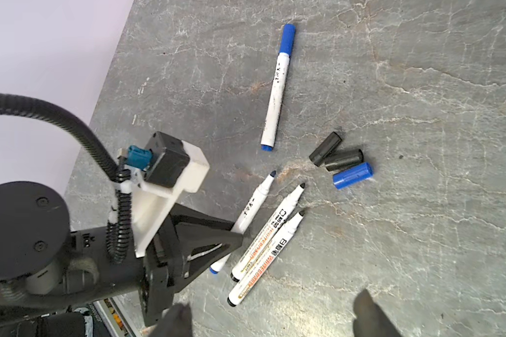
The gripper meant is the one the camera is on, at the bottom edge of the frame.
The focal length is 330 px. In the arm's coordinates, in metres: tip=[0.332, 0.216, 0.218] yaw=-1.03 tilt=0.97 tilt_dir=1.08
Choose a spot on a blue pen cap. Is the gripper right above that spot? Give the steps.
Blue pen cap: pixel (358, 172)
Where the gripper would land: (435, 274)
Gap right in the image ≈ -0.048 m
Gap up in the image ≈ 0.077 m
Image right, in the arm's axes = (cos(yaw), sin(yaw)) = (cos(-1.03), sin(-1.03)) = (0.515, -0.857)
Image up, in the arm's axes = (-sin(yaw), cos(yaw)) = (0.857, 0.515)
Move = gap right × image right + gap up × image up = -0.048 × (0.515, -0.857) + 0.077 × (0.857, 0.515) = (0.041, 0.081) m
Goal = tip + move = (0.332, 0.216) + (0.041, 0.081) = (0.373, 0.297) m
Distance to move = √(0.041² + 0.081²) = 0.091 m
Lined up (within 0.02 m)? 0.091 ≥ 0.02, so no
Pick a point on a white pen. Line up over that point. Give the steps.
White pen: pixel (289, 228)
Where the gripper would land: (435, 274)
Gap right in the image ≈ -0.124 m
Gap up in the image ≈ 0.036 m
Image right, in the arm's axes = (cos(yaw), sin(yaw)) = (cos(-1.03), sin(-1.03)) = (0.515, -0.857)
Image up, in the arm's axes = (-sin(yaw), cos(yaw)) = (0.857, 0.515)
Move = gap right × image right + gap up × image up = -0.124 × (0.515, -0.857) + 0.036 × (0.857, 0.515) = (-0.033, 0.125) m
Goal = tip + move = (0.332, 0.216) + (-0.033, 0.125) = (0.299, 0.341) m
Distance to move = √((-0.033)² + 0.125²) = 0.129 m
Lined up already (within 0.02 m)? 0.129 ≥ 0.02, so no
